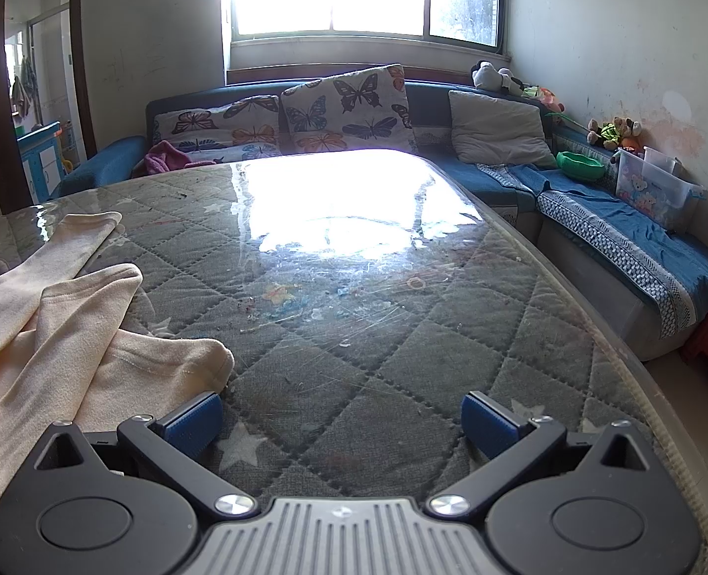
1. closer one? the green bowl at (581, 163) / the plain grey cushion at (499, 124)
the green bowl
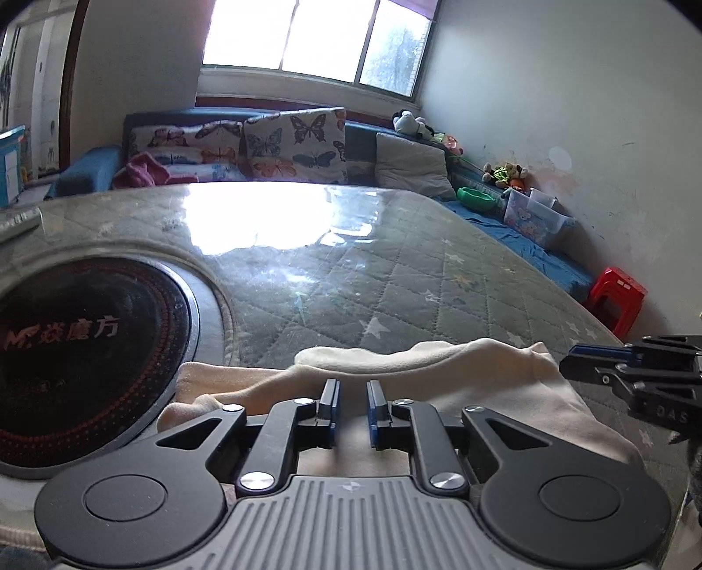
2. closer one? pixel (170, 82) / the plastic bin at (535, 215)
pixel (170, 82)
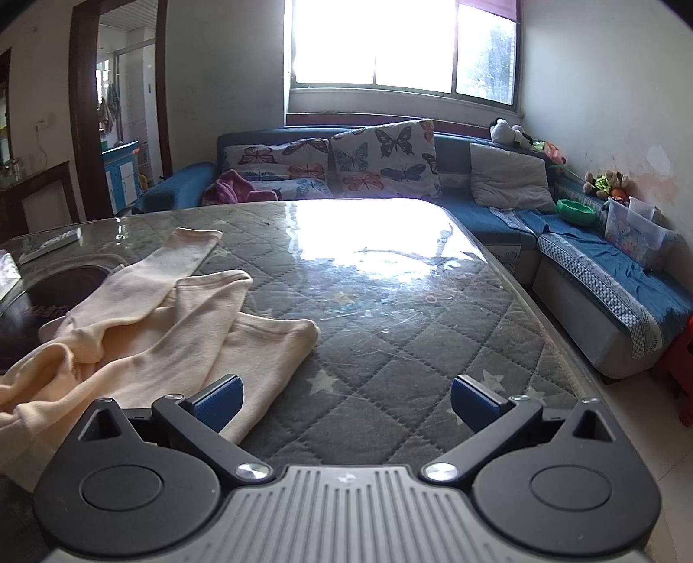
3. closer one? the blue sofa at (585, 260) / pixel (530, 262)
the blue sofa at (585, 260)
